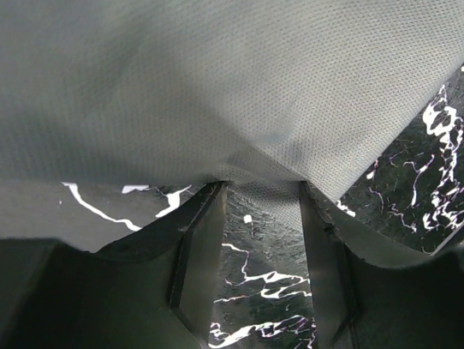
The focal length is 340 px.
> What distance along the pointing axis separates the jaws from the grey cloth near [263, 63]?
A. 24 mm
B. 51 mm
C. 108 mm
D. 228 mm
A.
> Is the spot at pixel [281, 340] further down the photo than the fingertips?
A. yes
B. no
A.
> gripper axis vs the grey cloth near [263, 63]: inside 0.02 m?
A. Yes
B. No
B.
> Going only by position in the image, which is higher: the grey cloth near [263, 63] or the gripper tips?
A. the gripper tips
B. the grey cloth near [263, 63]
B.
